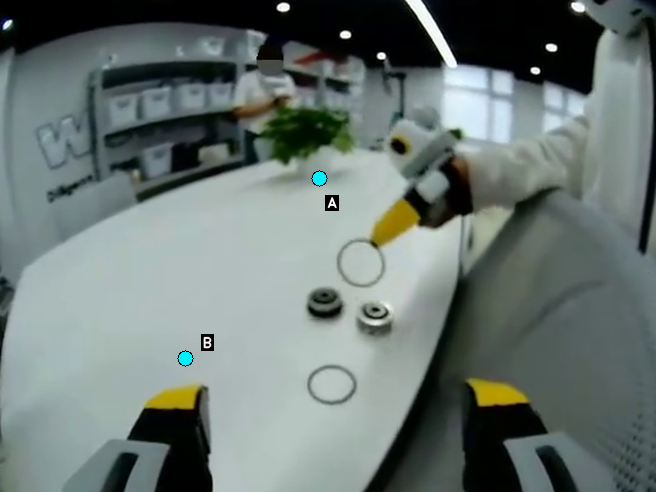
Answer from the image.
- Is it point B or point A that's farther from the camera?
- Point A
